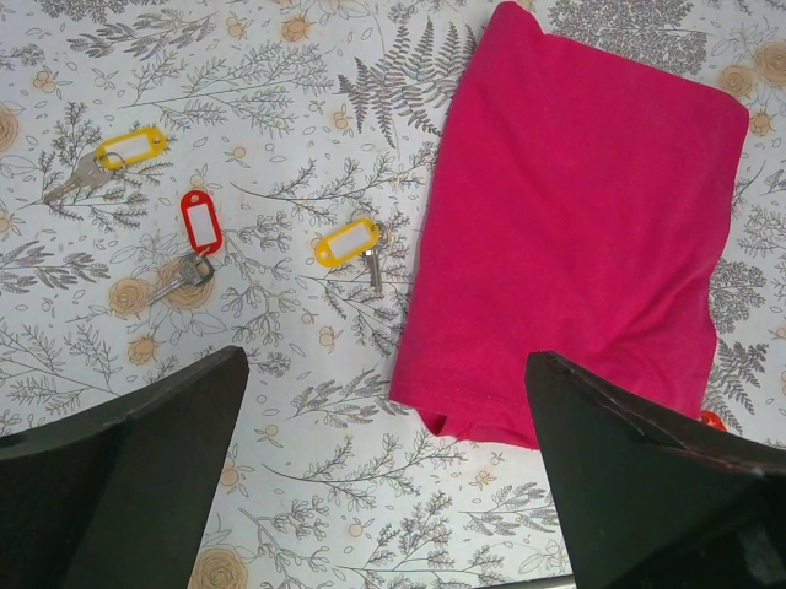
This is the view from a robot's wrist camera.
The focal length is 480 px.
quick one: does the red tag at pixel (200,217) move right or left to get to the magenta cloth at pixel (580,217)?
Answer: right
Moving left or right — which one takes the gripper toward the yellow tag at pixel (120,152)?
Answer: left
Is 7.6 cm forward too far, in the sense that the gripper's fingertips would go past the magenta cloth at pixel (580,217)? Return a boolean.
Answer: False
